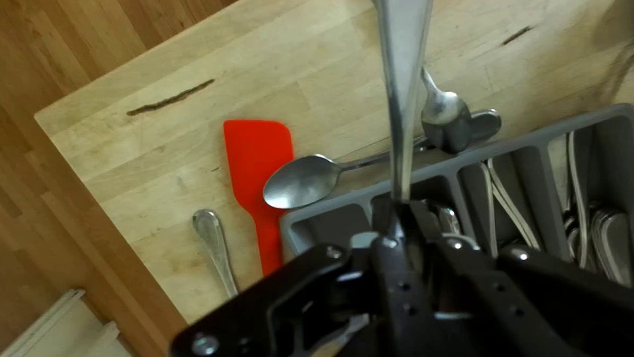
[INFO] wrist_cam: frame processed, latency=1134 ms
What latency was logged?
The logged latency was 1134 ms.
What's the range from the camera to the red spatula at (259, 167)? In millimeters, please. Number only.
329
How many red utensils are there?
There is one red utensil.
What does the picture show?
It shows a gripper holding a metal utensil over a wooden surface with a red spatula, spoons and a grey cutlery tray.
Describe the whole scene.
A black gripper holds a metal utensil above a light wooden surface. A red spatula, some metal spoons and another metal utensil lie on the surface beside a grey divided tray of cutlery. A brown wooden floor is visible on the left.
